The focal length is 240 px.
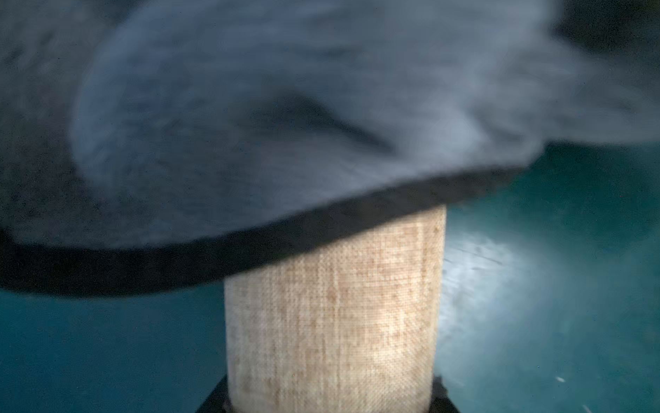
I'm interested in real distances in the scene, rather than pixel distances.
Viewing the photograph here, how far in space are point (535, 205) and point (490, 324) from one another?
0.049 metres

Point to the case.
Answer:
(332, 316)

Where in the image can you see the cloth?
(283,123)

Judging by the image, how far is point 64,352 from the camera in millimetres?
110

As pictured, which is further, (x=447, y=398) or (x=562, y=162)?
(x=562, y=162)

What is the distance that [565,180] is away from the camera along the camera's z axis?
96 mm

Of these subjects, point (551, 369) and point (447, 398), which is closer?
point (447, 398)

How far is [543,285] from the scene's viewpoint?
0.096m

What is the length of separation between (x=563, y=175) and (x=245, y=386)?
0.135 metres

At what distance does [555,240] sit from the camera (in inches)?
3.77

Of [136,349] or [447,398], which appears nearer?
[447,398]

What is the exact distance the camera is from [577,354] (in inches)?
3.75

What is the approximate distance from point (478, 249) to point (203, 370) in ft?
0.432

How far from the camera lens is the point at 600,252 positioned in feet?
0.312

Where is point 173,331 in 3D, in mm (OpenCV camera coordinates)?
(-73, 55, 108)

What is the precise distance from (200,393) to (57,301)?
7.9 cm

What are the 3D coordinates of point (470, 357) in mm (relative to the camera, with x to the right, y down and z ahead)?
(58, 58, 97)

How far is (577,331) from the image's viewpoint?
0.312ft

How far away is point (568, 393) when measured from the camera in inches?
3.76
